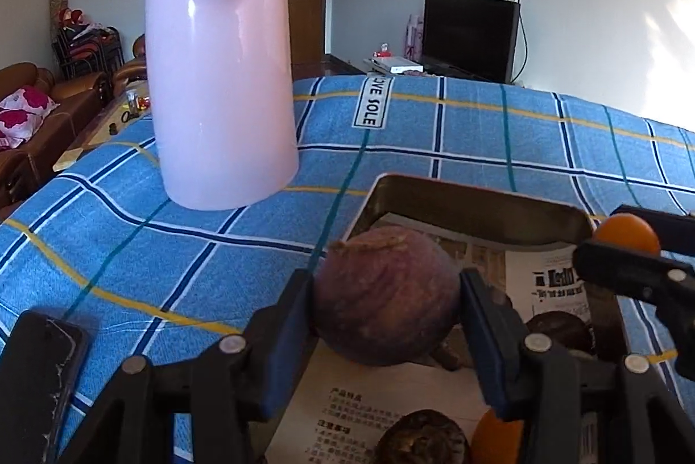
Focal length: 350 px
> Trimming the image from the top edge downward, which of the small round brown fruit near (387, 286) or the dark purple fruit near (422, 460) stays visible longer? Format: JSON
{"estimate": "the dark purple fruit"}
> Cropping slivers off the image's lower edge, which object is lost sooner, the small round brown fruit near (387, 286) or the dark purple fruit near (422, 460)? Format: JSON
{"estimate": "the dark purple fruit"}
